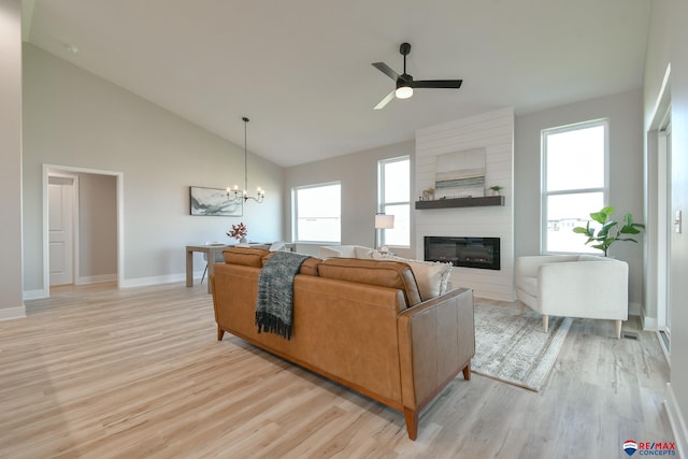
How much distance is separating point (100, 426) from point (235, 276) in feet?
4.21

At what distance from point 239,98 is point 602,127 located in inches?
217

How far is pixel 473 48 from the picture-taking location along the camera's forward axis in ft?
11.5

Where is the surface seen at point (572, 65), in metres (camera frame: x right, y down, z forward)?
(2.63, -1.89, 3.51)

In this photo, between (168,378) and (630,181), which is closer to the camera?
(168,378)

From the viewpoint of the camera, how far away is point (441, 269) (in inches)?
76.9

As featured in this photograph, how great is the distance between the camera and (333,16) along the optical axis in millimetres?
3342

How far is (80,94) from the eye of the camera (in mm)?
5219

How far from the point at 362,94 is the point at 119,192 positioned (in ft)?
15.5

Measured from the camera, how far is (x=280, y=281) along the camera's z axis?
2.24 m

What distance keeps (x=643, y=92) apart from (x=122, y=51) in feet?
23.2

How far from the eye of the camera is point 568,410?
1834mm

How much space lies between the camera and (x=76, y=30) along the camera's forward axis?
4.34 meters

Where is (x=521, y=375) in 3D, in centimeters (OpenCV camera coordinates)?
(132, 108, 226)

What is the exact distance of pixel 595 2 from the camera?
2.76 meters

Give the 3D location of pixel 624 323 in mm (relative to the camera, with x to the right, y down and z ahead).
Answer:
(3204, 1070, 3496)

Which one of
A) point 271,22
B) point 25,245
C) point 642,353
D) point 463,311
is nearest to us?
point 463,311

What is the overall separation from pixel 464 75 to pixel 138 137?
19.1ft

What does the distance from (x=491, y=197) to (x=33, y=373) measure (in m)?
5.31

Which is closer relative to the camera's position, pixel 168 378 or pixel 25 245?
pixel 168 378

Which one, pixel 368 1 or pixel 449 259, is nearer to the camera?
pixel 368 1

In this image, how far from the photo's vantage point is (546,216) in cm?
450

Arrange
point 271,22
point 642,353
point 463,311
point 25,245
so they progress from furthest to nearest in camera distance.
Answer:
point 25,245
point 271,22
point 642,353
point 463,311
